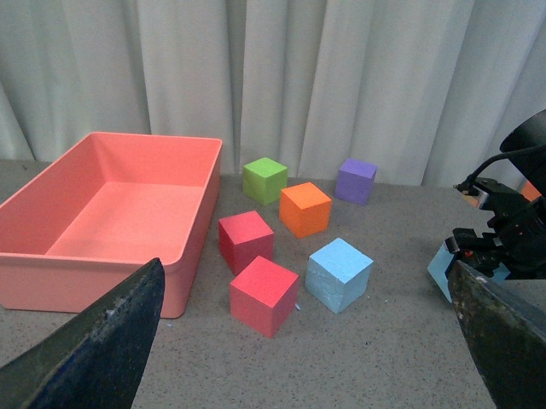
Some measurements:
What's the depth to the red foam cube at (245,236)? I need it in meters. 0.459 m
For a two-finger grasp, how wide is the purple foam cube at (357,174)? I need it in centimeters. 6.6 cm
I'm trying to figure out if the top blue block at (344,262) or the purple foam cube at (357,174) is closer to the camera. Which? The top blue block
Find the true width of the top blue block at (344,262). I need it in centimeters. 5.6 cm
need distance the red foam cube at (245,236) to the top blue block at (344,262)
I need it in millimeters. 134 mm
